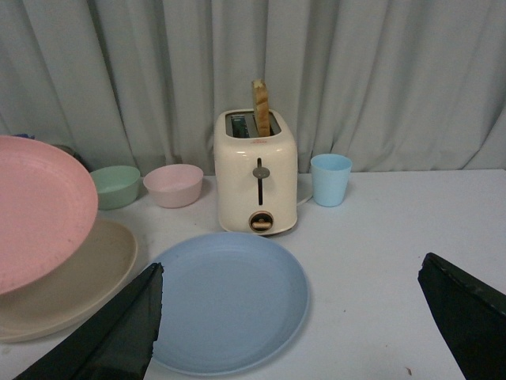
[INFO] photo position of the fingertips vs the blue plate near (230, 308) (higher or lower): higher
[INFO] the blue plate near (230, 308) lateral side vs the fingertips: left
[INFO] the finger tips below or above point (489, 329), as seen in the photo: above
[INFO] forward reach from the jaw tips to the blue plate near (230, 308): 0.204 m
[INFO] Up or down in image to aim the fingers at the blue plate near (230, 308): down
